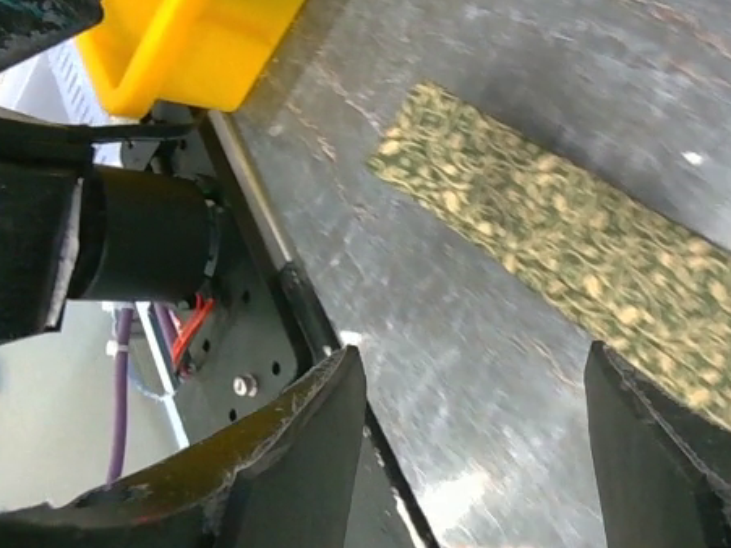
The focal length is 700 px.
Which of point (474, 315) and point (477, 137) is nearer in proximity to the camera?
point (477, 137)

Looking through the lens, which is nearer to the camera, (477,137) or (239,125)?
(477,137)

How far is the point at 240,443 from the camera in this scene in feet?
0.32

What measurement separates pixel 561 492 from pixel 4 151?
23.1 cm

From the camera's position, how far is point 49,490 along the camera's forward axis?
50.8 centimetres

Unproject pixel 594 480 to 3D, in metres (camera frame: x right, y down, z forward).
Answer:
(0.074, 0.067, 0.216)

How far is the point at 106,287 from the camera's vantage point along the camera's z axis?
328mm

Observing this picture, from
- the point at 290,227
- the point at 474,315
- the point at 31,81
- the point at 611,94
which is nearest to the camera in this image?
the point at 611,94

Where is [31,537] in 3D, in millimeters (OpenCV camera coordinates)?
(-20, 16, 46)

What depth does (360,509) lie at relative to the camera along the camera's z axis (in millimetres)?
292

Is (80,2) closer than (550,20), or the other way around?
(80,2)

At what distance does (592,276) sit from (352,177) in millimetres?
130

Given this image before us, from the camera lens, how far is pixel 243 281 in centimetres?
34.2

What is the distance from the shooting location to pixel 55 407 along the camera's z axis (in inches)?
19.91

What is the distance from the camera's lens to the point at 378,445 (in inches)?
11.34

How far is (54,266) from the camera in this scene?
11.35 inches

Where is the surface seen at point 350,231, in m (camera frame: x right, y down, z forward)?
(-0.005, -0.018, 0.306)

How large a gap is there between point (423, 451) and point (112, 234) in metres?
0.16

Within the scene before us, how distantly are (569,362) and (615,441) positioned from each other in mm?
114

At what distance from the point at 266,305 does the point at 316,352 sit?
3.4 centimetres

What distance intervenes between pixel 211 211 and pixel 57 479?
25.7 cm

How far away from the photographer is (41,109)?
1.785 feet

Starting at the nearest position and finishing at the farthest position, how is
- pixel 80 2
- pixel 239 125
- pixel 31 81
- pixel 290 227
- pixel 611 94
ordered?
pixel 80 2 < pixel 611 94 < pixel 290 227 < pixel 239 125 < pixel 31 81
